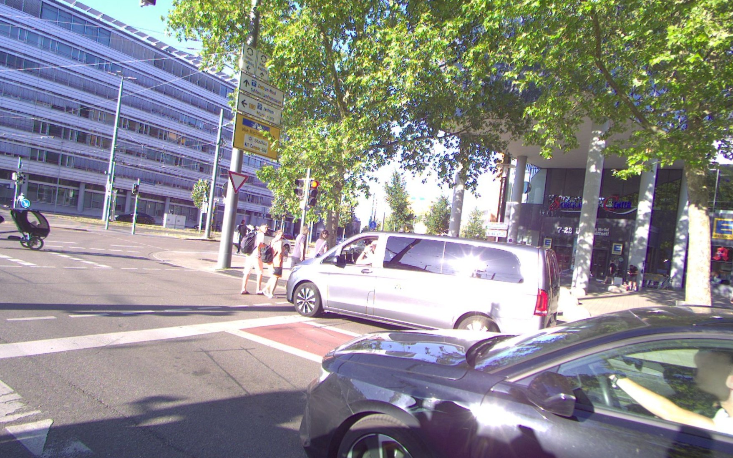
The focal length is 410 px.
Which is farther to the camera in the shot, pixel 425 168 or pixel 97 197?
pixel 97 197

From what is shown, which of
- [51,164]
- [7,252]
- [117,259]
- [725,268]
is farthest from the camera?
[51,164]

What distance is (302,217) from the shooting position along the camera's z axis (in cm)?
1469

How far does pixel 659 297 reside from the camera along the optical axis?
82.4ft

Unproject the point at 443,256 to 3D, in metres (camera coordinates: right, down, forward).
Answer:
(1.27, 0.44, 6.82)

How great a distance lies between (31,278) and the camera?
8208 millimetres

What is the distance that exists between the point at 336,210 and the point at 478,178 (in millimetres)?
8250

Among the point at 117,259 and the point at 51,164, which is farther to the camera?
the point at 51,164

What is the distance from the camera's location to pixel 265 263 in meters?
9.78

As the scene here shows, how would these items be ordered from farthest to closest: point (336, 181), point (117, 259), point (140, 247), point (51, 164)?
1. point (51, 164)
2. point (140, 247)
3. point (336, 181)
4. point (117, 259)

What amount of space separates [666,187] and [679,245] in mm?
4744

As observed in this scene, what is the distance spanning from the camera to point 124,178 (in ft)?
191

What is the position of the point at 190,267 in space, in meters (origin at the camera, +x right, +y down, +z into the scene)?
(-6.30, 1.32, 14.54)

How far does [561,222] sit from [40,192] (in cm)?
6356

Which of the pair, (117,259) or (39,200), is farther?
(39,200)

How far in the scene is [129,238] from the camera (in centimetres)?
2375

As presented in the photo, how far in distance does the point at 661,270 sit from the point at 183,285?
3667 centimetres

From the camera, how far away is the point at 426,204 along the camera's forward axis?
49.3m

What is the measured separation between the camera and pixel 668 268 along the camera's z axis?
33281 mm

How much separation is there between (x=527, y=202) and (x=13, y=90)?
192 feet

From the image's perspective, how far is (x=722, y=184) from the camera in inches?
1449

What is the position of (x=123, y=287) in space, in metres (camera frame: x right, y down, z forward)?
(-5.24, 1.21, 8.73)

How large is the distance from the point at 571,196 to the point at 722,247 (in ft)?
42.5
